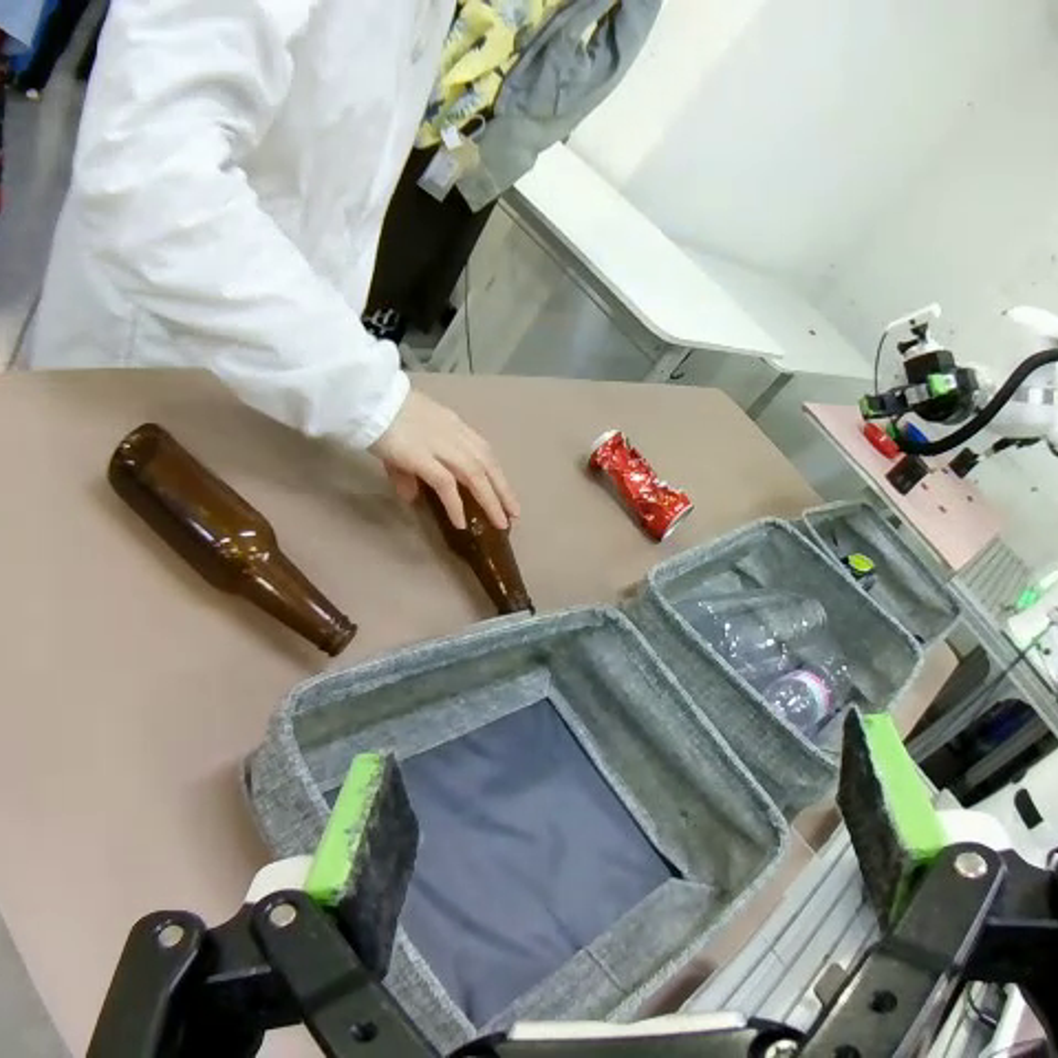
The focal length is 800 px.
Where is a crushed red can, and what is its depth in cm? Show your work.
Pixel: (657, 505)
Edges: (595, 442), (676, 523)
Size in the image = sqrt((676 - 595)^2 + (523 - 442)^2) = 115 px
Actual size ≈ 12.1 cm
Depth = focal length * actual size / size in the image = 800 * 12.1 / 115 = 84.2 cm
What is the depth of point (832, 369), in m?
2.53
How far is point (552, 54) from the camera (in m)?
1.23
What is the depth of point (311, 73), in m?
0.51
